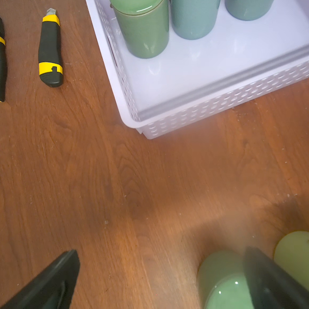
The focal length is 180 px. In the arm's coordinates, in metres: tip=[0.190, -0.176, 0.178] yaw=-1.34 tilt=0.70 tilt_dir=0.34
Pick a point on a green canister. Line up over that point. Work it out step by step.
Green canister: at (220, 280)
Going straight down, the gripper lands at: (174, 217)
Gap right in the picture: about 0.047 m
Gap up in the picture: about -0.045 m
Picture right, in the arm's axes = (cos(yaw), sin(yaw)) = (cos(-1.34), sin(-1.34)) = (0.229, -0.973)
Picture up, in the arm's axes = (-sin(yaw), cos(yaw)) = (0.973, 0.229)
Move = gap right * picture right + gap up * picture up = 0.047 * (0.229, -0.973) + (-0.045) * (0.973, 0.229) = (-0.033, -0.056) m
Target = tip + move = (0.190, -0.176) + (-0.033, -0.056) = (0.157, -0.232) m
Length of the move = sqrt((-0.033)^2 + (-0.056)^2) = 0.065 m
Lined up before the move (within 0.02 m)? 0.065 >= 0.02, so no
